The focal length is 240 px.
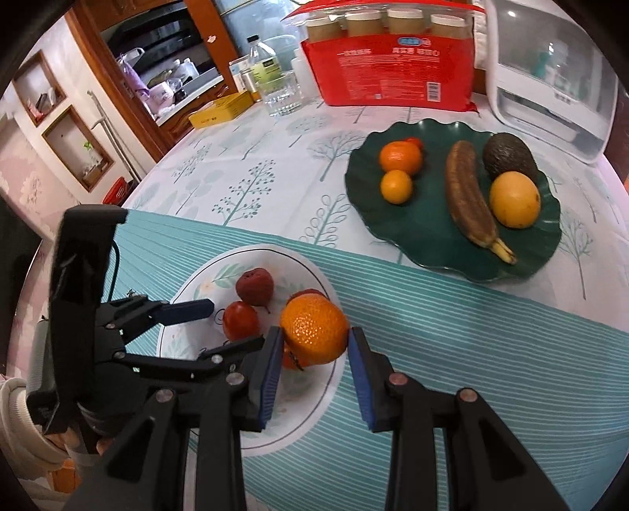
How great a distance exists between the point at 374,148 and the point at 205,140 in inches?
17.35

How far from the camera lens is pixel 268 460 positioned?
0.139 m

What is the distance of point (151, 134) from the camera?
0.928 meters

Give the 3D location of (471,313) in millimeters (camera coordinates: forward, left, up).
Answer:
(156, -121, -34)

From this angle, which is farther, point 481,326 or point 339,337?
point 481,326

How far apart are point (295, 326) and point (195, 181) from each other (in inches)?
14.78

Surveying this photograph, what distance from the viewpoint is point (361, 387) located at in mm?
85

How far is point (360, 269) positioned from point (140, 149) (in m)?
1.613

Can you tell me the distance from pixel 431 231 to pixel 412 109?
290mm

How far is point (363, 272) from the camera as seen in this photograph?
0.656ft

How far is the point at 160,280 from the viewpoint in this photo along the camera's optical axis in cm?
26.5

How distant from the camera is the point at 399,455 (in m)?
0.046

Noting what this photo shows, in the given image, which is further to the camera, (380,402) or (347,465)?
(347,465)

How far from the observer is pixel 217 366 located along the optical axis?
123mm

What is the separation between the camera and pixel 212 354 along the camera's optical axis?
0.132 m

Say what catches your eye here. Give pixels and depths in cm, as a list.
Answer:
- browned banana [470, 197]: 16.3 cm
- green plate [417, 244]: 17.9 cm

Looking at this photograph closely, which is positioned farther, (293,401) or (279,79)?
(279,79)

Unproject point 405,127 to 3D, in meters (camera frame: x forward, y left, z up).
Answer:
(0.256, -0.118, 0.186)
